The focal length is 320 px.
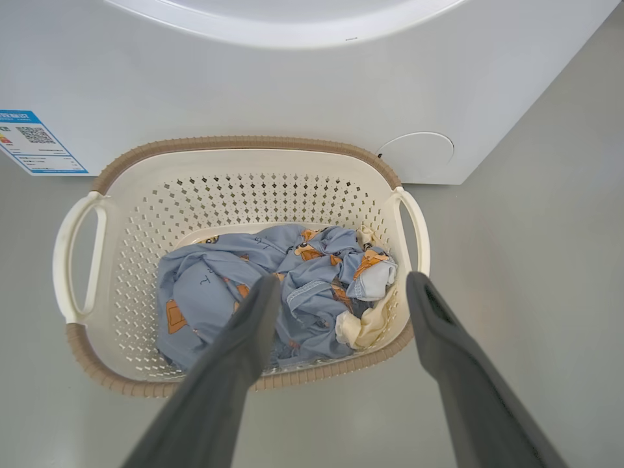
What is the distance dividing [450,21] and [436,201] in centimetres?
27.9

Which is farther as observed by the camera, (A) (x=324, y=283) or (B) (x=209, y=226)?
(B) (x=209, y=226)

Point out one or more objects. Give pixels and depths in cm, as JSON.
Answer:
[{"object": "clothes", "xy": [229, 286], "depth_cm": 34.6}, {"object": "basket", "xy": [242, 142], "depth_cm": 33.1}]

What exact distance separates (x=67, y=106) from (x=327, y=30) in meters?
0.242

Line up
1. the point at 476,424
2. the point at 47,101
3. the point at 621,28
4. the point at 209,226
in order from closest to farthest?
the point at 476,424, the point at 47,101, the point at 209,226, the point at 621,28

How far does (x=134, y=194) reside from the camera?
1.039 feet

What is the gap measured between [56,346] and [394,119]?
0.426 metres

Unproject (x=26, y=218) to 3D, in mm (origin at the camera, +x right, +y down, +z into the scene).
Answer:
(-336, -18, 410)

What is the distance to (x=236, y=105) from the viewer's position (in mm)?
310

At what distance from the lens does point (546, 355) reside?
15.33 inches

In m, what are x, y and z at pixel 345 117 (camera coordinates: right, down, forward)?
(0.035, -0.119, 0.327)

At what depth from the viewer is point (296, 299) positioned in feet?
1.034

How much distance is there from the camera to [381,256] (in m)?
0.300

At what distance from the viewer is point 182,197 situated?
1.194ft

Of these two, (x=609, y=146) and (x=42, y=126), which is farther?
(x=609, y=146)

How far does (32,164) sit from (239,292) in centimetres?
28.1

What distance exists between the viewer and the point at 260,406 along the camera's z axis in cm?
35.1

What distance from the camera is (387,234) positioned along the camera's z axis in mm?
335
